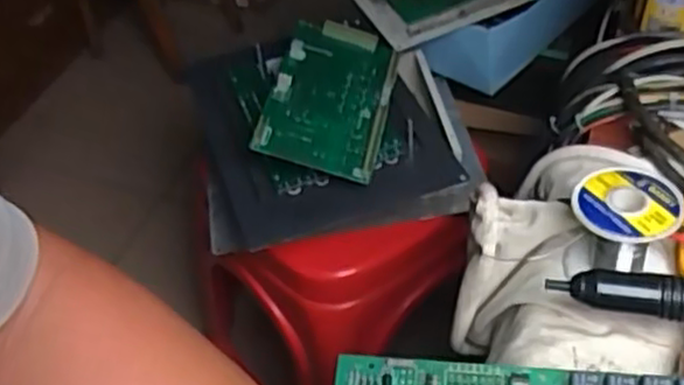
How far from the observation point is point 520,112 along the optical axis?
98.1 cm

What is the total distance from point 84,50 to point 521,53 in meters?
1.126

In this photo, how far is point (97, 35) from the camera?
66.40 inches

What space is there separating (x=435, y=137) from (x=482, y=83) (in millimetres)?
142

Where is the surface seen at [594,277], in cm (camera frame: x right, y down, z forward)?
(14.7, 4.9, 45.2)

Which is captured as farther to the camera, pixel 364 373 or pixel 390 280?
pixel 390 280

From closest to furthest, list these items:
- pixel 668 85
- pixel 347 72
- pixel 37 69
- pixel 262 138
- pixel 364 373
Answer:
pixel 364 373
pixel 668 85
pixel 262 138
pixel 347 72
pixel 37 69

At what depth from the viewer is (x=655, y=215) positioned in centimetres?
46.2

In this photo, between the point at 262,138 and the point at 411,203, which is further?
the point at 411,203

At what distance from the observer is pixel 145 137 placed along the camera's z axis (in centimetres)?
162.4

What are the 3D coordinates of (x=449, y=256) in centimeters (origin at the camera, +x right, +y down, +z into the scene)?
(12.0, 7.0, 86.2)

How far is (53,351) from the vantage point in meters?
0.357

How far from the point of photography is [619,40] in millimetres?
690

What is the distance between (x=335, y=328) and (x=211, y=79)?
305 mm

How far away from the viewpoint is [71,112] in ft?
5.506

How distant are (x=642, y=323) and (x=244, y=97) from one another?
1.676ft

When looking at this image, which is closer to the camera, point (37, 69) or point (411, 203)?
point (411, 203)

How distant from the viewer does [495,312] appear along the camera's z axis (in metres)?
0.571

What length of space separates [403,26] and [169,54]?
878mm

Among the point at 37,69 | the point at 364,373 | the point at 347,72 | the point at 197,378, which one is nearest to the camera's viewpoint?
the point at 197,378

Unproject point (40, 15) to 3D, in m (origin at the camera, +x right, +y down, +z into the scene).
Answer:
(-0.626, -0.368, 1.616)

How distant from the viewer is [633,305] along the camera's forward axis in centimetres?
44.9

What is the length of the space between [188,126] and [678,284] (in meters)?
1.264
